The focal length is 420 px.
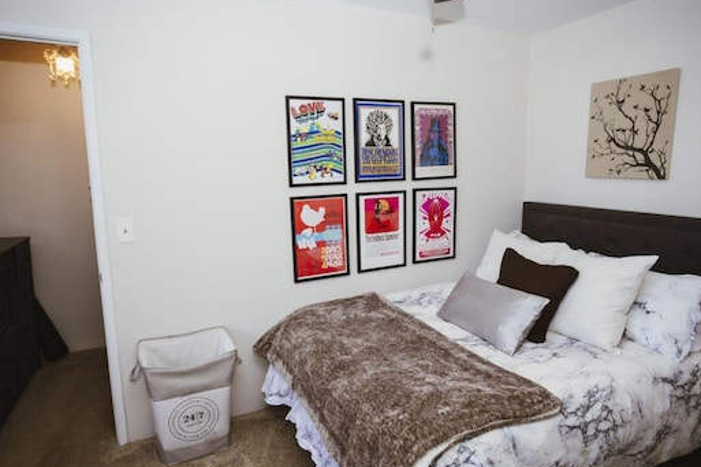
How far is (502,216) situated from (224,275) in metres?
2.12

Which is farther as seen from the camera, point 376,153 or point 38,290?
point 38,290

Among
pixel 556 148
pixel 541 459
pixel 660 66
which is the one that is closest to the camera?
pixel 541 459

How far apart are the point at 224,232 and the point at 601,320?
2.00m

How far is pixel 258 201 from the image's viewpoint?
247 centimetres

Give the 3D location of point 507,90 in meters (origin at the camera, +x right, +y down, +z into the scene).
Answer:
(1.19, -1.07, 3.14)

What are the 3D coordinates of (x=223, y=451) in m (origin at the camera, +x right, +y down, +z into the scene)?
(-0.68, 1.17, 2.30)

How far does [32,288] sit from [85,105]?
1.82m

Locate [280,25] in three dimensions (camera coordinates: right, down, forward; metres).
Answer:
(-0.39, -1.18, 2.39)

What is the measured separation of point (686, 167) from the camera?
229 cm

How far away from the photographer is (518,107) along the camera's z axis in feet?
10.5

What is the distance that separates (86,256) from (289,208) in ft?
6.72

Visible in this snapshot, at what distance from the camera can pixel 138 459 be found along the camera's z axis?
2.24 meters

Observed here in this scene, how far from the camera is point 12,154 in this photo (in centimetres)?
319

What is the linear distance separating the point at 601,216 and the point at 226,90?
94.9 inches

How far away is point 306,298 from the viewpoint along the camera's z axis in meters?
2.68

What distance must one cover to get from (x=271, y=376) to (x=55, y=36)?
2033mm

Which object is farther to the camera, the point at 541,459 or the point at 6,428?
the point at 6,428

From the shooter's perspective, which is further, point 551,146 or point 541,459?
point 551,146

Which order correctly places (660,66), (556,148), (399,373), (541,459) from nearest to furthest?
(541,459)
(399,373)
(660,66)
(556,148)

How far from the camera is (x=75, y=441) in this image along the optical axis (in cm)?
237

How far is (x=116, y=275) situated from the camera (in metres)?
2.24

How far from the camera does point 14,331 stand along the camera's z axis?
2.74 m
